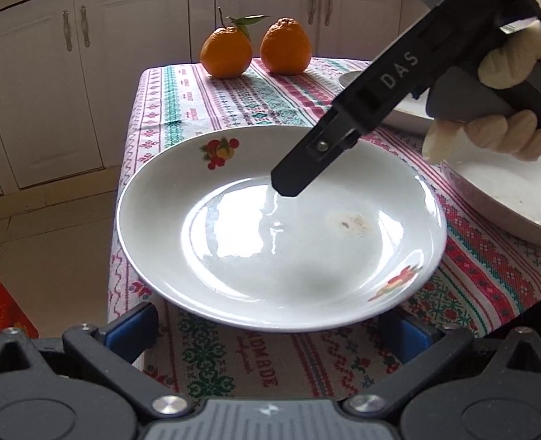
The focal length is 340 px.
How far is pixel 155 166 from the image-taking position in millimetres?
204

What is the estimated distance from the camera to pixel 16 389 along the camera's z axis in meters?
0.051

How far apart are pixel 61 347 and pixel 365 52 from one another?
54.58 inches

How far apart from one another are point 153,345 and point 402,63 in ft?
0.523

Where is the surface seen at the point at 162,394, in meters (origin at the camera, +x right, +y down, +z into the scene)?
(-0.023, 0.037, 0.062)

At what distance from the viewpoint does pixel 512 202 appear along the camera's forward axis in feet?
0.765

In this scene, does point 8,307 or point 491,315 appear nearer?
point 491,315

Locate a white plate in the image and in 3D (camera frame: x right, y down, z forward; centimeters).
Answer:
(282, 234), at (0.7, 0.8, 19.6)

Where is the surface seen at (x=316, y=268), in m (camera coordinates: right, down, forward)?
(0.024, 0.025, 0.175)

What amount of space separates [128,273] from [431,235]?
0.161m

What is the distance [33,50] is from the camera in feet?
2.540

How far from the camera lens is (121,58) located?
3.031 feet

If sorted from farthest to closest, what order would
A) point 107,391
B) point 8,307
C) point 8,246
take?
point 8,246 → point 8,307 → point 107,391

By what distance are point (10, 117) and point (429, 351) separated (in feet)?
4.217

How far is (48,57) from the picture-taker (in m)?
0.815

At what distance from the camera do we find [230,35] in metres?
0.431

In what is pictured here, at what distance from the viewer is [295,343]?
0.141m
